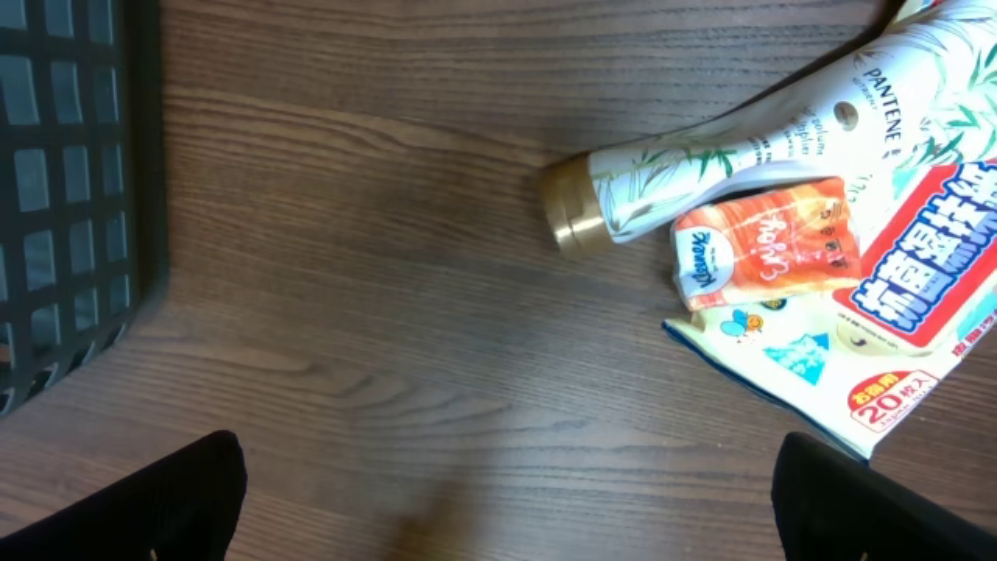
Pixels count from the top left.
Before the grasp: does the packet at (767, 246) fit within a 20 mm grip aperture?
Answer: No.
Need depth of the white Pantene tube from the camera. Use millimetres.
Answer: 199
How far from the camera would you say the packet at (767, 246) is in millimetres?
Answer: 233
